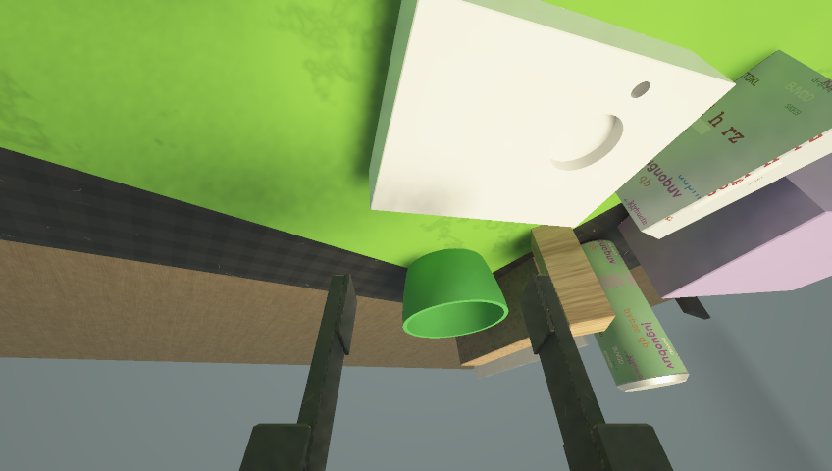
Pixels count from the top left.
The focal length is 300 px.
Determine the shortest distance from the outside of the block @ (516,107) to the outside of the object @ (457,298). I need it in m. 0.08
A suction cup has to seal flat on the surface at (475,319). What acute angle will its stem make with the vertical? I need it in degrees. 85
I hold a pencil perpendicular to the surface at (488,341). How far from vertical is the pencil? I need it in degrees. 90
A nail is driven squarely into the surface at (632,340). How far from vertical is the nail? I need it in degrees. 90
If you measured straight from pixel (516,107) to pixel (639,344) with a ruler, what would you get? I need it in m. 0.23
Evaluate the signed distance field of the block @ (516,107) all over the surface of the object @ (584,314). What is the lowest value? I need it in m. 0.04
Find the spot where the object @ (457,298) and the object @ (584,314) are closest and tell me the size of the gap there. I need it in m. 0.04
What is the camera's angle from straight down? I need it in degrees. 55
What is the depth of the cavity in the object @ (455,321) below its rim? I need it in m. 0.05
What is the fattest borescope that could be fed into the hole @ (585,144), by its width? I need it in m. 0.04
